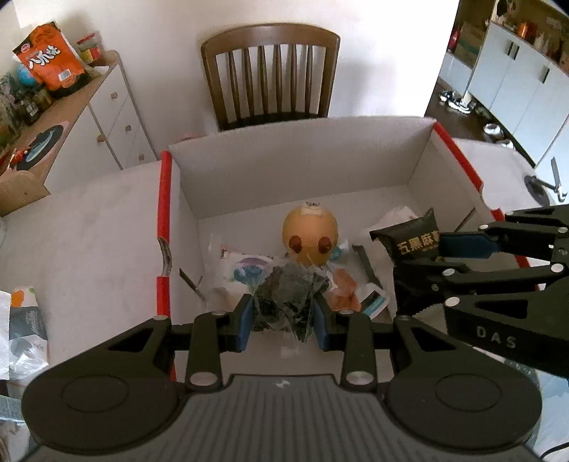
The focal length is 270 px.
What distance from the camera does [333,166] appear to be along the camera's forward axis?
0.269 metres

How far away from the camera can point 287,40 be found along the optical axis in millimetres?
700

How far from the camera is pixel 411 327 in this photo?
82mm

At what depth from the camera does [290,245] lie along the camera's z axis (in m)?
0.201

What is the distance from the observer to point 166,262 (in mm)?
163

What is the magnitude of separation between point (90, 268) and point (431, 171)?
0.421 metres

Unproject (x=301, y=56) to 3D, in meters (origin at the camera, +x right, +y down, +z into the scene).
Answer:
(0.066, -0.628, 0.773)

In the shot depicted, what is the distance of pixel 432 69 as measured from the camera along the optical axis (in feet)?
2.842

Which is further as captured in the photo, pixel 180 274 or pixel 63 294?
pixel 63 294

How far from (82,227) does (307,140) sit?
31.5 cm

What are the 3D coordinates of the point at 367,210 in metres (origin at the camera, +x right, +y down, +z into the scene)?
(0.101, -0.032, 0.302)

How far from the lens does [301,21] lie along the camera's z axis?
2.218 ft

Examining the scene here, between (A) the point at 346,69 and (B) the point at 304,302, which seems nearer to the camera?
(B) the point at 304,302

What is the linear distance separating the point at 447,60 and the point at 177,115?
2558mm

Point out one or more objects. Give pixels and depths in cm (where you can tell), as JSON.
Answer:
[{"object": "round yellow toy", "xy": [310, 235], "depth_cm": 19.5}, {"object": "brown chair", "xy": [270, 71], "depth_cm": 82.0}, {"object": "white box", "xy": [295, 167], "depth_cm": 26.0}, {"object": "white tabletop", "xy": [89, 227], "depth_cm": 29.3}, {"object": "clear crinkly packet", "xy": [285, 295]}]

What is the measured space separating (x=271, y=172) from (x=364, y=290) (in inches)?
5.69

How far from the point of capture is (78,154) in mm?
442
